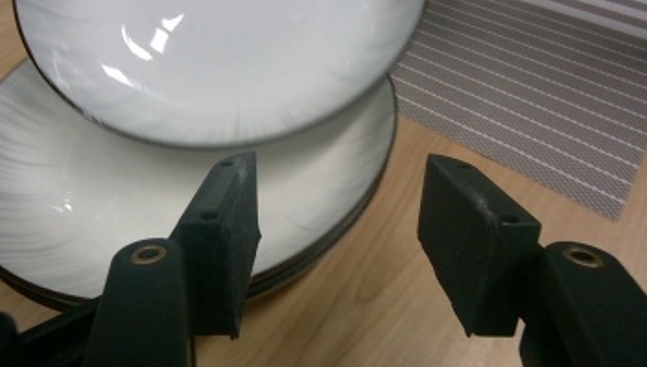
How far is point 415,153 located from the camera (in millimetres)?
202

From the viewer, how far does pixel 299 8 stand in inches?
7.46

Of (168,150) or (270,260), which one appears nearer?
(270,260)

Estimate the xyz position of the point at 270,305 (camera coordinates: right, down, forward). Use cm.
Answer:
(-2.1, 4.7, 15.6)

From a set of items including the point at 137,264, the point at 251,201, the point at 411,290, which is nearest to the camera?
the point at 137,264

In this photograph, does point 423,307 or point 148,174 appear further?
point 148,174

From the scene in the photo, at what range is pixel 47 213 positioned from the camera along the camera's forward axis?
15.8 cm

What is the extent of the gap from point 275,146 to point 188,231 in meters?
0.122

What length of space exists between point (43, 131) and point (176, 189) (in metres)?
0.073

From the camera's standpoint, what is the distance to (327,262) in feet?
0.547

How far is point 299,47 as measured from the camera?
0.617ft

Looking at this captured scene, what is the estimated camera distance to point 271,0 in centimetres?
19.1

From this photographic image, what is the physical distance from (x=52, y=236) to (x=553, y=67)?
27.3 cm

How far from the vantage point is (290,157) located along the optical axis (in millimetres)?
183

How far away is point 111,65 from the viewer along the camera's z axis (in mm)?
182

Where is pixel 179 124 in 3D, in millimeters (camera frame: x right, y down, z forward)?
(-66, -27, 180)

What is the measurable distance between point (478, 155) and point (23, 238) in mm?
199
